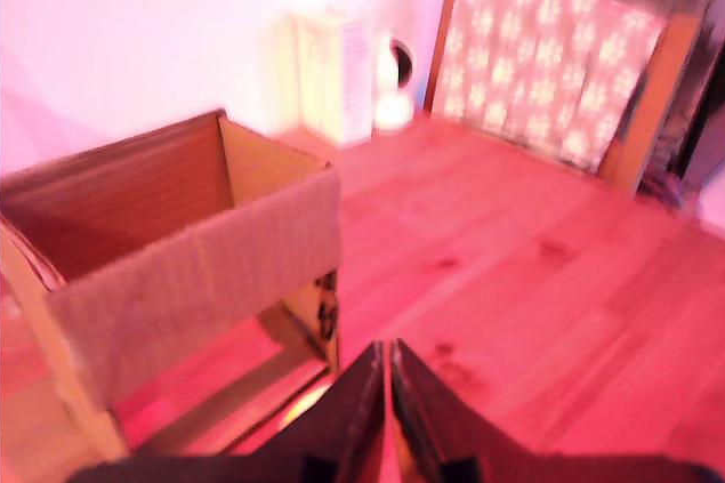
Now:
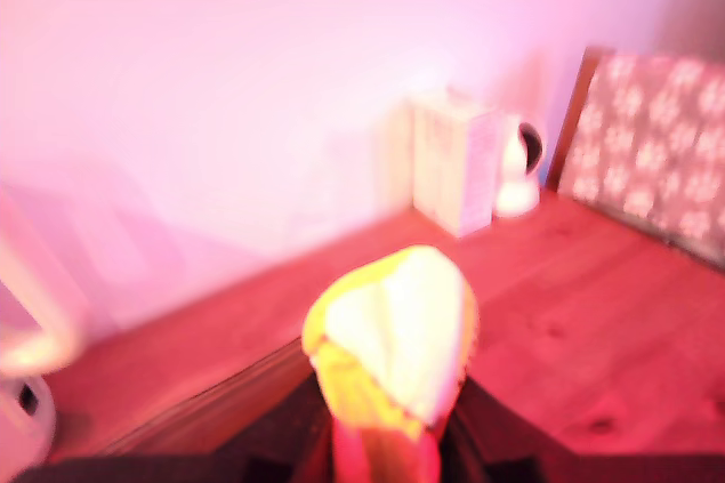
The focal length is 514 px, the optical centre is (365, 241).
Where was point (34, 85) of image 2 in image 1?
out of view
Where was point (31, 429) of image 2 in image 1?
out of view
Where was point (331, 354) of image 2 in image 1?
moved
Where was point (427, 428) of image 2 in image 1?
moved
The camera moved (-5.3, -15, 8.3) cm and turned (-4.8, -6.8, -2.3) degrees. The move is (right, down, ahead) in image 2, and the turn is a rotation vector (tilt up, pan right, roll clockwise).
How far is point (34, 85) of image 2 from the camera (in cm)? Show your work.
Match in image 1: out of view, so can't triangulate
Estimated depth ≈ 34.0 cm
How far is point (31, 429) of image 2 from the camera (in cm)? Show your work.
Match in image 1: out of view, so can't triangulate
Estimated depth ≈ 35.9 cm
